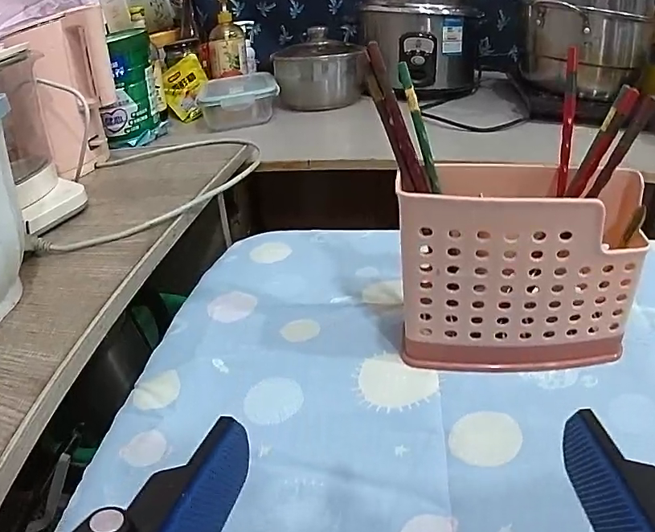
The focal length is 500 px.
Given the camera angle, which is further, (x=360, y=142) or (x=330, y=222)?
(x=330, y=222)

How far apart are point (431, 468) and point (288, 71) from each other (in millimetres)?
783

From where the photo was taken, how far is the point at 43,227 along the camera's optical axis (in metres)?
0.506

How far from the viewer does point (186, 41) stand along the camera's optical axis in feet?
3.152

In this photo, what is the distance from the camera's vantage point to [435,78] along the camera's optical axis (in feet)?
2.922

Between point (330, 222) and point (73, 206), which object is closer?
point (73, 206)

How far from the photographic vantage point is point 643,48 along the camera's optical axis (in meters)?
0.716

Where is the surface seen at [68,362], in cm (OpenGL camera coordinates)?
(-19.6, -6.9, -33.0)

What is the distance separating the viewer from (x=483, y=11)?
1.047 m

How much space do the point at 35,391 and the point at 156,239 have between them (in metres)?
0.207

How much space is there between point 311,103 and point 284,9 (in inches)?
17.33

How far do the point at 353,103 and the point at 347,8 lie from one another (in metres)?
0.366

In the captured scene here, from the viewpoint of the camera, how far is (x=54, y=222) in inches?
20.30

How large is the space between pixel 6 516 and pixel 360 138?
29.30 inches

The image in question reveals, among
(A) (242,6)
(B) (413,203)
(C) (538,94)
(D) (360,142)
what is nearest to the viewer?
(B) (413,203)

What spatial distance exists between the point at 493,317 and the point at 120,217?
0.411 metres

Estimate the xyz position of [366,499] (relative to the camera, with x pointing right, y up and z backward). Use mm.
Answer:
(21, -146, -284)

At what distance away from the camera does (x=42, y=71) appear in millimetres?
545

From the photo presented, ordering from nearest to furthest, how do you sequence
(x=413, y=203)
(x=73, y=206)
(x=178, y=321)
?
(x=413, y=203) → (x=178, y=321) → (x=73, y=206)

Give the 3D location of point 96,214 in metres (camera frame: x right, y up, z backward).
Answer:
(-0.280, 0.063, -0.546)

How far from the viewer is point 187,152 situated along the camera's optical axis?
695 mm

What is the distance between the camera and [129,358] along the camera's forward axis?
61.3cm

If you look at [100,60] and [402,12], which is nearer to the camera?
[100,60]
